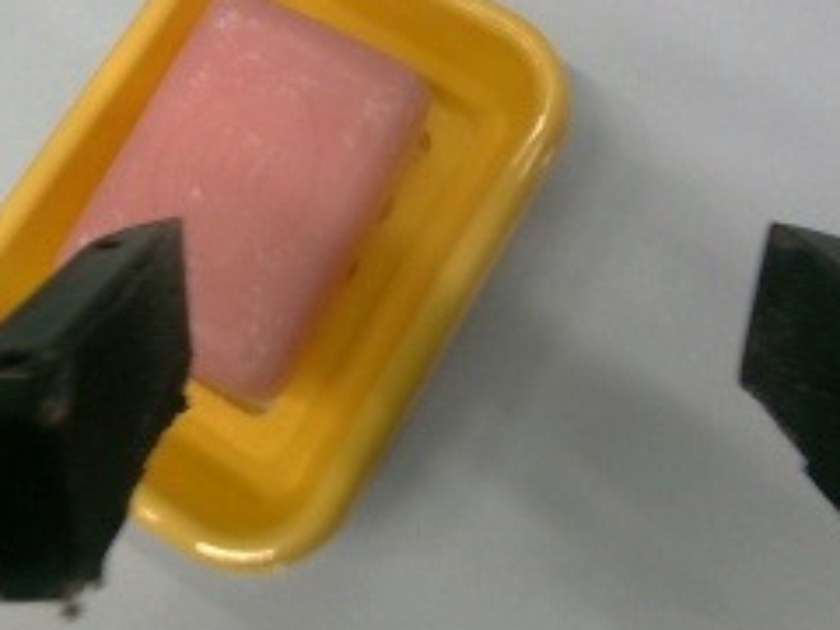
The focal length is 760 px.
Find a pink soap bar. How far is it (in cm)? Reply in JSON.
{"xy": [274, 131], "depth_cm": 15.4}
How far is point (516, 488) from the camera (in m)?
0.180
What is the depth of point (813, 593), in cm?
17.5
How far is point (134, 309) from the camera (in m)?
0.082
